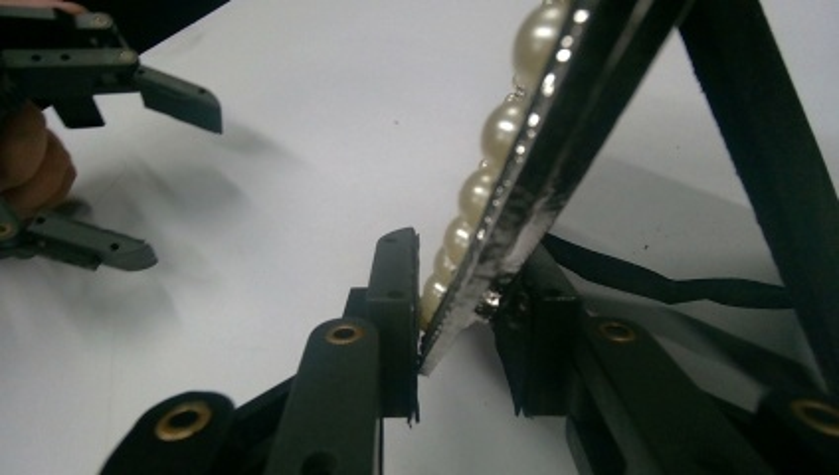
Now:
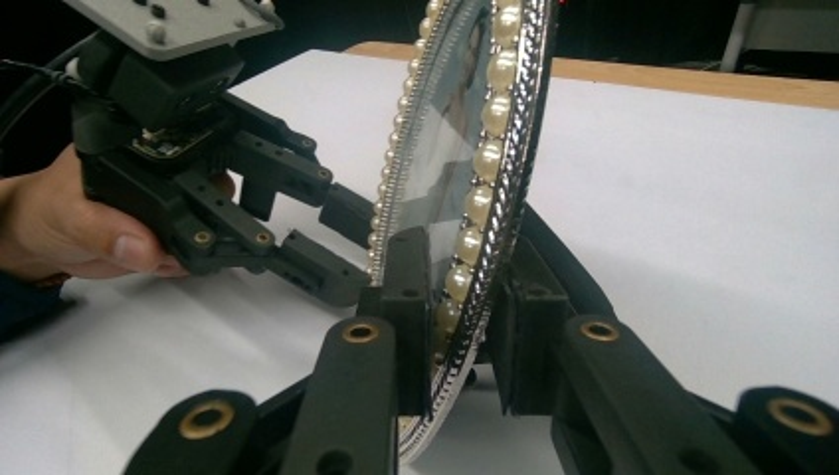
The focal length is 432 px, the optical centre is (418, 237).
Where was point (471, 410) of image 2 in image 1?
hidden
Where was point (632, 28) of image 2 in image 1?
out of view
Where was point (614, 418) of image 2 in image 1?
on the gripper
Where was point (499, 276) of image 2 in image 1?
on the gripper
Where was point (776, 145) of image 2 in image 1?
out of view
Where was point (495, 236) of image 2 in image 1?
moved
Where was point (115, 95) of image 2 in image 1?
out of view
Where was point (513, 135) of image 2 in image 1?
moved
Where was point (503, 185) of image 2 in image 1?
moved
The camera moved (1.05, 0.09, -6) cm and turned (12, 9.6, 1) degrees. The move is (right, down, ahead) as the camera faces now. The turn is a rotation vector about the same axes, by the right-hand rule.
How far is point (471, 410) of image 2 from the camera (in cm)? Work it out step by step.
Same point in image 1: hidden, so can't triangulate
Estimated depth ≈ 18.1 cm
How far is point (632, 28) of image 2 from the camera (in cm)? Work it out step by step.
Same point in image 1: out of view, so can't triangulate
Estimated depth ≈ 155.4 cm
